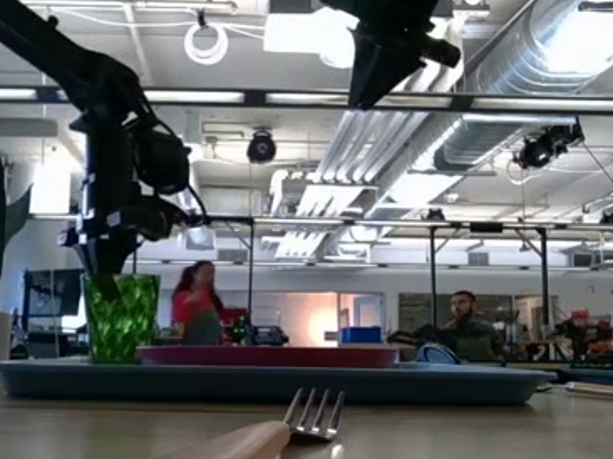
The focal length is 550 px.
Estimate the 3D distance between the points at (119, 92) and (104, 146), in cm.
6.4
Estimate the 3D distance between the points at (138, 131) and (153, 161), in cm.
4.8
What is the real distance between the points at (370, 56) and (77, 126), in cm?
33.6
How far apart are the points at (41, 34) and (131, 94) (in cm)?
11.2
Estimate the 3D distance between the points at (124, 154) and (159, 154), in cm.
5.1
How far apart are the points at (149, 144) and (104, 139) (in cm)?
6.2
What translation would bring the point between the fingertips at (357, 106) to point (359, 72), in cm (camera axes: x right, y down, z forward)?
-0.5, -2.7, -2.7
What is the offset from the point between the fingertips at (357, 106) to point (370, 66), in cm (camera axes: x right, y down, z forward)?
0.4, -2.7, -4.4
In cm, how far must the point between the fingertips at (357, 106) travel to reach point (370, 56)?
5.6
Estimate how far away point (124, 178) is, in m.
0.641
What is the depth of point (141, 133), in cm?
69.0
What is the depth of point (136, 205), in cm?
57.7
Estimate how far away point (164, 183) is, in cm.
70.9
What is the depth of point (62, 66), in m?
0.608
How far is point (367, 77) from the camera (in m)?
0.580
